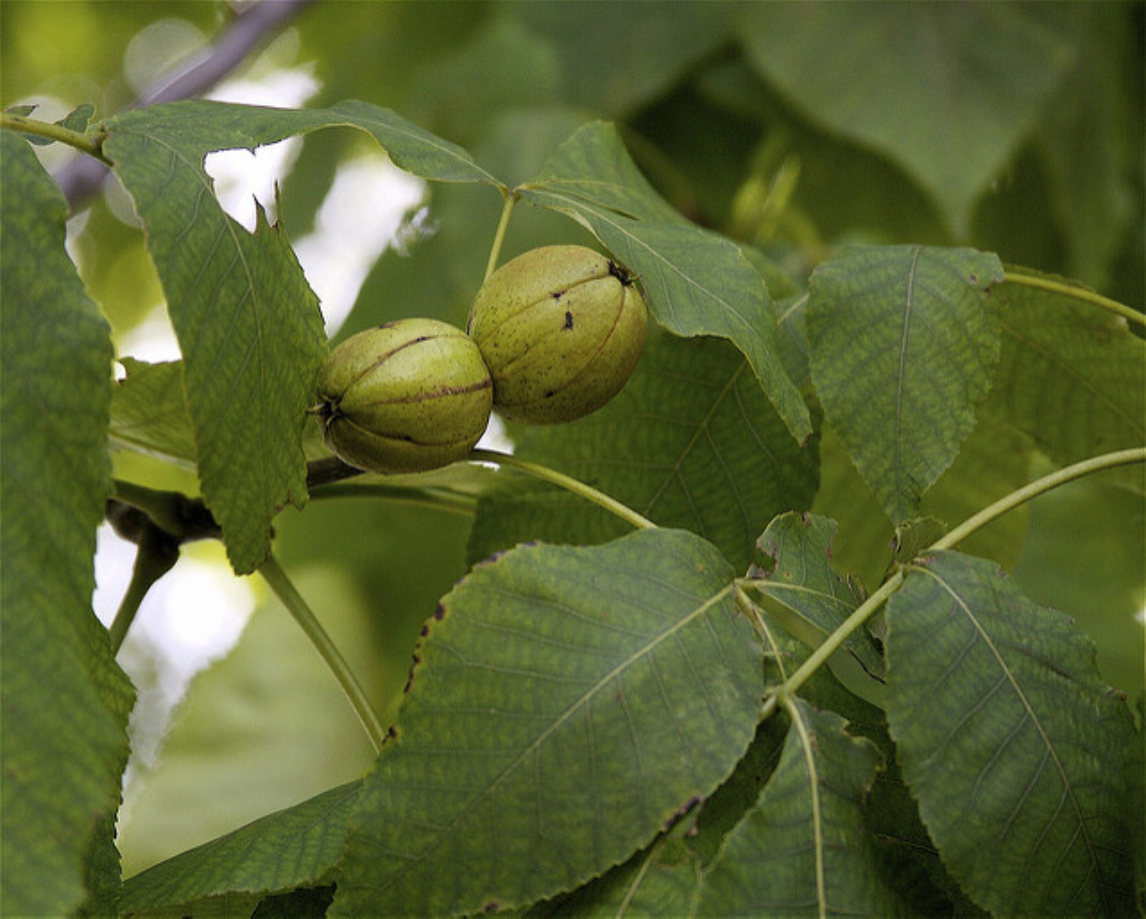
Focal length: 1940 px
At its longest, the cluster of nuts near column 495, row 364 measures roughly 0.07 metres.
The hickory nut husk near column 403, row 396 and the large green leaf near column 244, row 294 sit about 0.04 metres from each other.
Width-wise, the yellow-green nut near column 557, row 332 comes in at 0.04 metres.
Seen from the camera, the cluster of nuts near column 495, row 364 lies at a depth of 0.41 metres.
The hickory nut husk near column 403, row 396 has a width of 0.03 metres.
